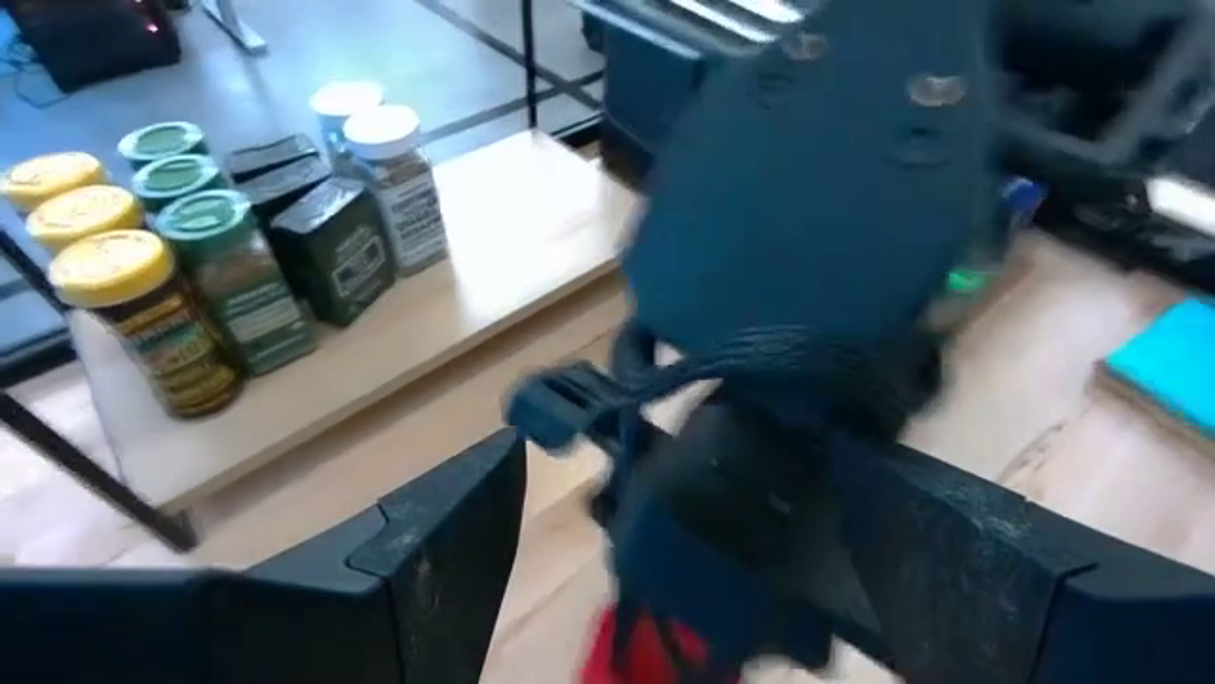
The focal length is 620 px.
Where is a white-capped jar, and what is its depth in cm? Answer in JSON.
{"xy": [382, 130], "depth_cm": 38.9}
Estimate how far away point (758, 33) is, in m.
0.491
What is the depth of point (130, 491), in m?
0.312
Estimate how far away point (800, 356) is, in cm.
11.4
